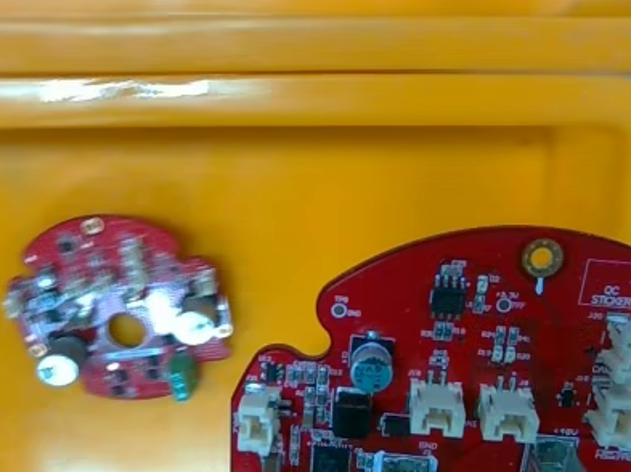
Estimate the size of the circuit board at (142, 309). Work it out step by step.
True size ≈ 9.3 cm
Endpoints: (7, 291), (230, 322)
Apparent size = √((230 − 7)² + (322 − 291)²) = 225 px
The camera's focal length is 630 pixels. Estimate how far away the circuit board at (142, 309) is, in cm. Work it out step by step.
Distance from the camera = focal length × true size ÷ apparent size = 630 × 9.3 ÷ 225 = 26.0 cm
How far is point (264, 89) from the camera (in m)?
0.188
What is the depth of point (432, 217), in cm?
26.5
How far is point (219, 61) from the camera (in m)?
0.186
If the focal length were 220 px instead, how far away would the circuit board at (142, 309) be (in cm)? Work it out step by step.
Distance from the camera = focal length × true size ÷ apparent size = 220 × 9.3 ÷ 225 = 9.1 cm
